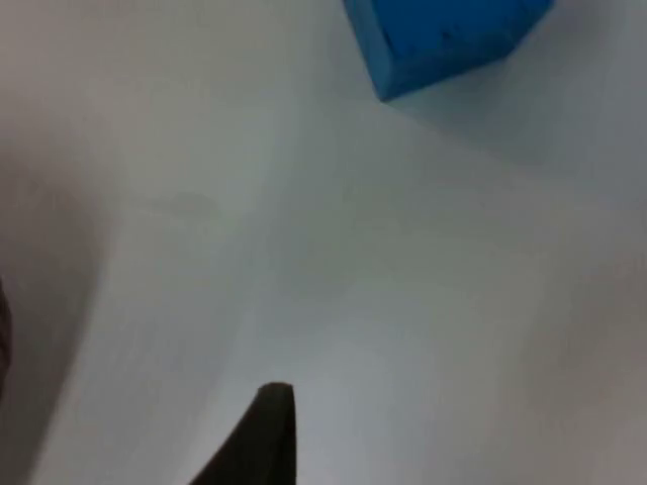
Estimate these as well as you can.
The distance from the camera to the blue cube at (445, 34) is 17 centimetres.
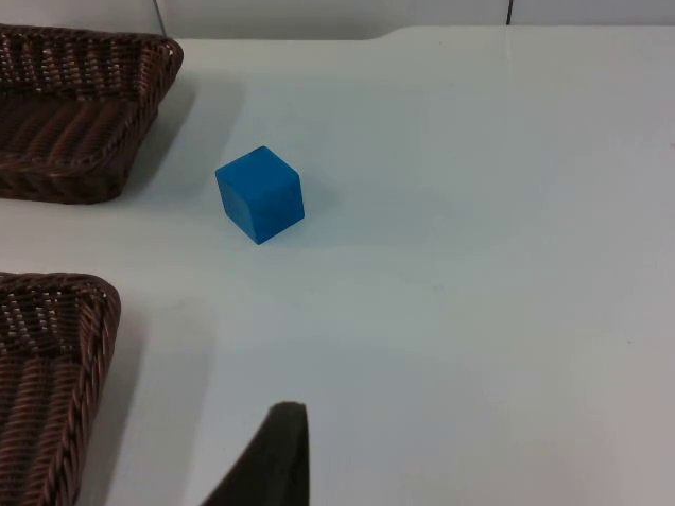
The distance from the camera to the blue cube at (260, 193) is 50 centimetres.
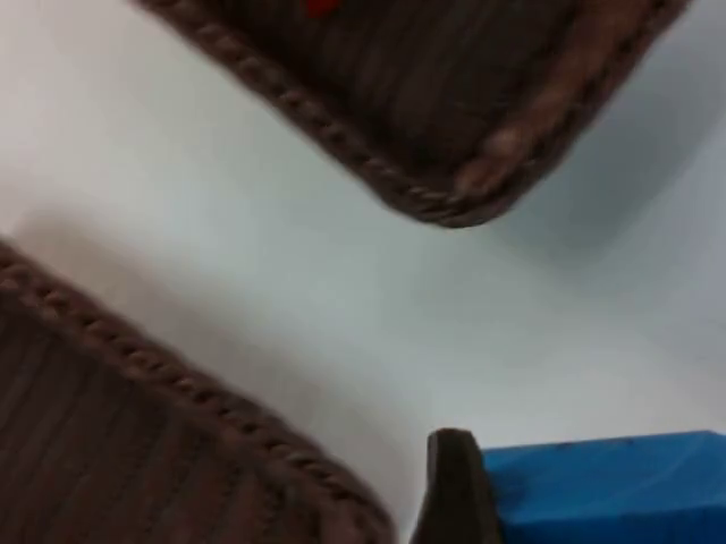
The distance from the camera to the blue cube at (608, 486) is 11 centimetres.
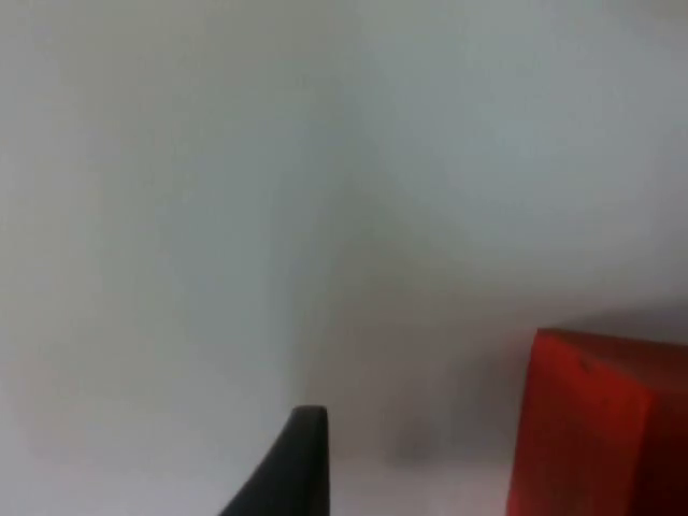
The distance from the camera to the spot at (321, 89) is 13 centimetres.
